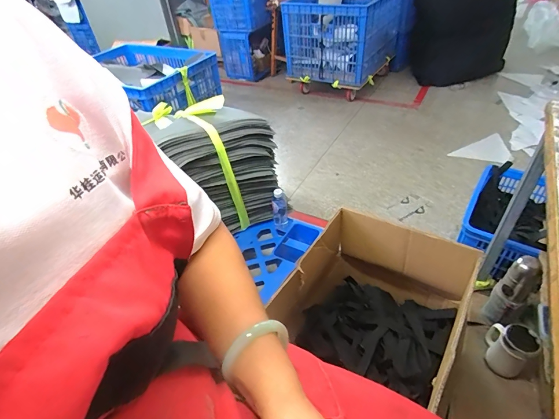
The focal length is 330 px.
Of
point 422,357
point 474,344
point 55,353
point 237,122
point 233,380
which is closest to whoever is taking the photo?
point 55,353

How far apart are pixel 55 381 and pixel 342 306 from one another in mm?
916

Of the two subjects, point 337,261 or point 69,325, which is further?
point 337,261

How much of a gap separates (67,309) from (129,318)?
1.04 inches

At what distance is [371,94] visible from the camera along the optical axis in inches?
95.20

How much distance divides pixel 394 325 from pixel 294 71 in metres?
2.022

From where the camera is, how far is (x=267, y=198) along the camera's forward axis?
1.274 m

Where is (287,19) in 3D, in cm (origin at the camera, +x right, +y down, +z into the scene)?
(5.5, -125.4, 219.5)

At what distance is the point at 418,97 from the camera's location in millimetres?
2381

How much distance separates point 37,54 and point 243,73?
9.024 feet

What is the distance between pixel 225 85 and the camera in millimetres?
2707

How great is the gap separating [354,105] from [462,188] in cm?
113.1

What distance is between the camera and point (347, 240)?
3.006 feet

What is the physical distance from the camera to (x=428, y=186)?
1682 mm

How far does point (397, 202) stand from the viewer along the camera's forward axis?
63.67 inches

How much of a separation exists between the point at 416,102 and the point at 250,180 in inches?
63.01

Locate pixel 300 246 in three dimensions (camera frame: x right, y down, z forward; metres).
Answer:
(0.079, 0.142, 1.283)

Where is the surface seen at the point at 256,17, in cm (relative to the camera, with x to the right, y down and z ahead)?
(-18.0, -147.5, 255.1)

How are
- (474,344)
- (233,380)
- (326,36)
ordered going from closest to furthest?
(233,380) < (474,344) < (326,36)

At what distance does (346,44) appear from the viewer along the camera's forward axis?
2139mm

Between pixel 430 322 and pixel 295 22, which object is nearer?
pixel 430 322

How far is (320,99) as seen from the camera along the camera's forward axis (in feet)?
8.264

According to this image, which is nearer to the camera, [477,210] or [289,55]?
[477,210]
